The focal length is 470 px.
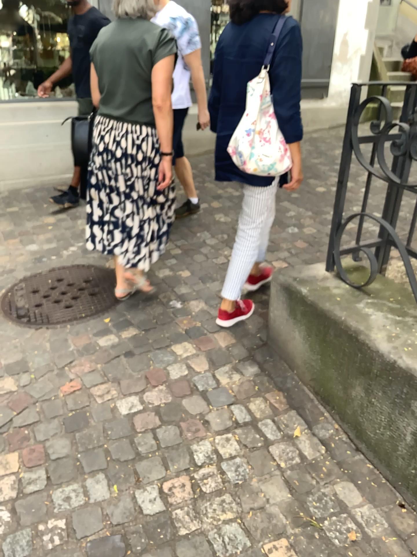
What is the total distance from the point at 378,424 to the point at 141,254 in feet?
4.66

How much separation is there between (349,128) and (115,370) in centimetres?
144

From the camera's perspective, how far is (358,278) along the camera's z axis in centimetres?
211

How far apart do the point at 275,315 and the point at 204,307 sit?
0.53 meters

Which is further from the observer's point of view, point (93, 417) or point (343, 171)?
point (343, 171)

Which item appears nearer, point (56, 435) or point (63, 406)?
point (56, 435)

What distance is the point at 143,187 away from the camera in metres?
2.31

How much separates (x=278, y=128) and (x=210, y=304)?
1076 mm

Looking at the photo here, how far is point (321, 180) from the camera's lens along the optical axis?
178 inches

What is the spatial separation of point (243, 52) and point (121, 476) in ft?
5.54

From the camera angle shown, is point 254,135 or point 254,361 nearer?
point 254,135

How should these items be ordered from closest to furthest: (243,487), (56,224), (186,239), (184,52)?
1. (243,487)
2. (184,52)
3. (186,239)
4. (56,224)

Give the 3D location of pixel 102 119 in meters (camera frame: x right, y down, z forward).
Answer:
(-0.50, -0.73, 2.23)

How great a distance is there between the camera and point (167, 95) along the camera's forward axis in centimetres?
242

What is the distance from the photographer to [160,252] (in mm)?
3207

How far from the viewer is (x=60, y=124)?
4551mm

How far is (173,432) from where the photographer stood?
5.95 feet

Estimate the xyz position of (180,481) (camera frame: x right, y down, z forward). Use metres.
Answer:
(-0.10, 0.73, 1.64)

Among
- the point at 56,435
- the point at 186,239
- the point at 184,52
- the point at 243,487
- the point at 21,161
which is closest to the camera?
the point at 243,487

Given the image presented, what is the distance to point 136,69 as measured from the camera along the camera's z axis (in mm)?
2066

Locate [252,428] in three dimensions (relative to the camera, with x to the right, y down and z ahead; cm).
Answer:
(18, 62, 185)

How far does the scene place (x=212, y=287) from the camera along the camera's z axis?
2.78 meters

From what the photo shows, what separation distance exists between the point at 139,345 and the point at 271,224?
1769 millimetres
